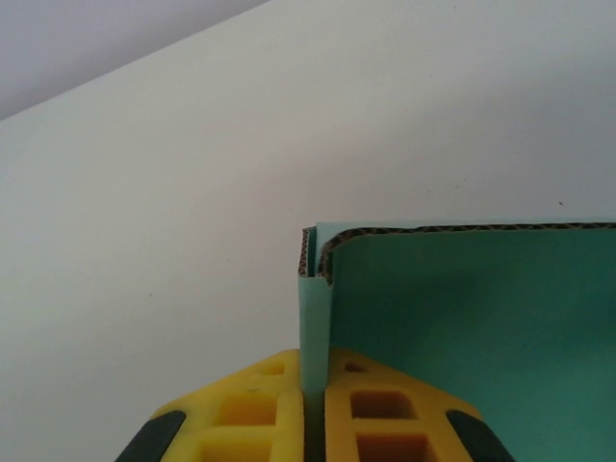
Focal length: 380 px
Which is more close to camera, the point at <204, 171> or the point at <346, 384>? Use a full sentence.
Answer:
Between the point at <204, 171> and the point at <346, 384>, the one that comes first in depth is the point at <346, 384>.
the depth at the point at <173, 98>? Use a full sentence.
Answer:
The scene depth at the point at <173, 98> is 28.5 cm.
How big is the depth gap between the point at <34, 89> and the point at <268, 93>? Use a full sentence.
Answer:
From the viewpoint, the point at <34, 89> is farther than the point at <268, 93> by approximately 7.3 cm.
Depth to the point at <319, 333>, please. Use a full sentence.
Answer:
The camera sees the point at <319, 333> at a depth of 6.9 cm.
